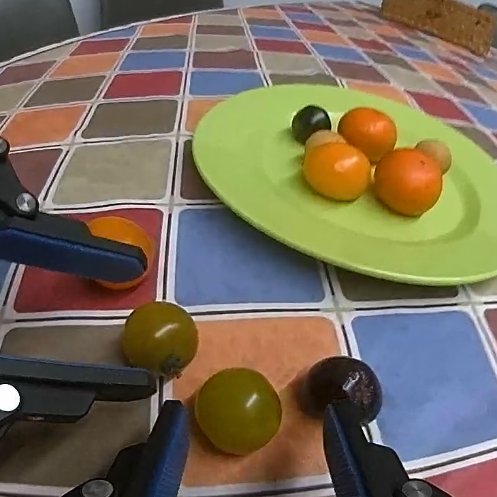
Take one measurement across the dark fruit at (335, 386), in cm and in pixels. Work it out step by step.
Physical size ~ 2.8 cm
Endpoints: (302, 381), (382, 394)
Size in the image = sqrt((382 - 302)**2 + (394 - 381)**2) = 81 px
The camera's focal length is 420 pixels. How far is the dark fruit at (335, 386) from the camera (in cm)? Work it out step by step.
Distance from the camera = focal length * physical size / size in the image = 420 * 2.8 / 81 = 14.5 cm
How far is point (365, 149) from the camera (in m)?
0.247
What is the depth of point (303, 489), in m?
0.130
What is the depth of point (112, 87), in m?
0.328
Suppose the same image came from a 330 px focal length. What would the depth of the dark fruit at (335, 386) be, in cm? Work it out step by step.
Distance from the camera = focal length * physical size / size in the image = 330 * 2.8 / 81 = 11.4 cm
